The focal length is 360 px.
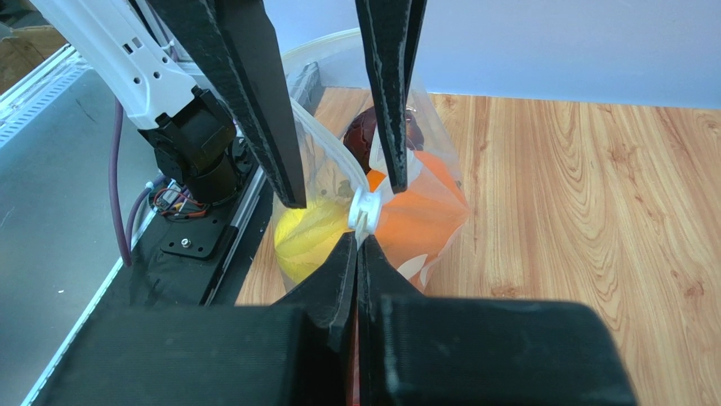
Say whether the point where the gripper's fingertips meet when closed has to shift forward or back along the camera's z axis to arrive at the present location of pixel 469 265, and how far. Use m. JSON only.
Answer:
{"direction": "forward", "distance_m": 0.249}

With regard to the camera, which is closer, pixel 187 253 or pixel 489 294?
pixel 489 294

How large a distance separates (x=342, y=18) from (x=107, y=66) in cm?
37.7

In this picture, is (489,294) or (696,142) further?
(696,142)

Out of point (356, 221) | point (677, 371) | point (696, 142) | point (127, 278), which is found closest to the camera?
point (356, 221)

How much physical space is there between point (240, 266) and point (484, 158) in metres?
0.34

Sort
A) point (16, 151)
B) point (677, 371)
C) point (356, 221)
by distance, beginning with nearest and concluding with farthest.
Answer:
point (356, 221), point (677, 371), point (16, 151)

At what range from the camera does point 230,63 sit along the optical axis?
0.301 feet

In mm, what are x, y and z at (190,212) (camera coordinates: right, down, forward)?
(-212, 14, 465)

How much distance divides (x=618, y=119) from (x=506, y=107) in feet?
0.49

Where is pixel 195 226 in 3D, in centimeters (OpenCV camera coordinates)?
(-20.1, 3.1, 45.5)

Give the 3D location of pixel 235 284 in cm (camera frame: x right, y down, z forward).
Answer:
(-14.0, 9.6, 42.2)

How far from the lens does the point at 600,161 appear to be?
466 mm

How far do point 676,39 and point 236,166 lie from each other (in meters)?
0.63

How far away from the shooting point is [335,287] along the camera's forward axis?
9.1 centimetres

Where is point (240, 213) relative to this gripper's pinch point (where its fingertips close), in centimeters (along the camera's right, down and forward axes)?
(-14.9, -0.2, 32.1)

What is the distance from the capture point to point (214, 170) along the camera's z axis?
1.409 feet

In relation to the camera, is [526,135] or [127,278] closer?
[127,278]

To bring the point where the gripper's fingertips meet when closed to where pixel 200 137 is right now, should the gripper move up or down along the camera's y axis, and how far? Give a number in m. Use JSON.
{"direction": "up", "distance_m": 0.084}

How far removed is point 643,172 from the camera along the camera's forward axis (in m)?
0.45

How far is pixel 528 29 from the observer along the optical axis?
0.53m

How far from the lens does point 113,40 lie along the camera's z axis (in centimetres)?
31.2

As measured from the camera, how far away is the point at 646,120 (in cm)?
50.2

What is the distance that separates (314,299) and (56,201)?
60.7cm

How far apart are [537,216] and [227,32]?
422 mm

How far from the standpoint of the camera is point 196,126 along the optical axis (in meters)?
0.38

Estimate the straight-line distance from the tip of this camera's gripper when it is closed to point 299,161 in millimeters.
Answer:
45
